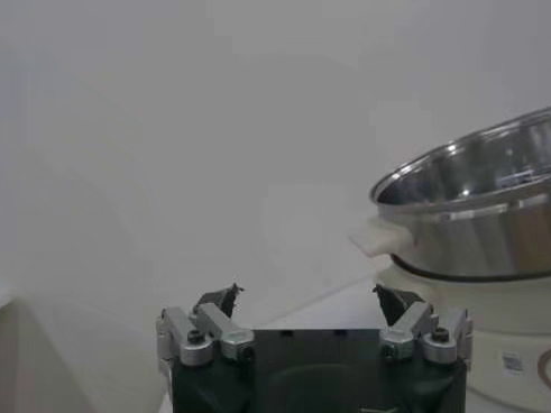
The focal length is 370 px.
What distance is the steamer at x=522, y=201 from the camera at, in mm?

The camera is 266 mm from the steamer at x=522, y=201.

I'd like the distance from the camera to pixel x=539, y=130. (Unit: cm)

Approximately 44.4 cm.

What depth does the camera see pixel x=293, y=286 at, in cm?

Its depth is about 73.4 cm.

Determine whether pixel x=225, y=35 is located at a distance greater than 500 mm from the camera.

yes

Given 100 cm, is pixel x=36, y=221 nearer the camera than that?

yes

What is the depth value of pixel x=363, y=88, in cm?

It's 67.1 cm away.

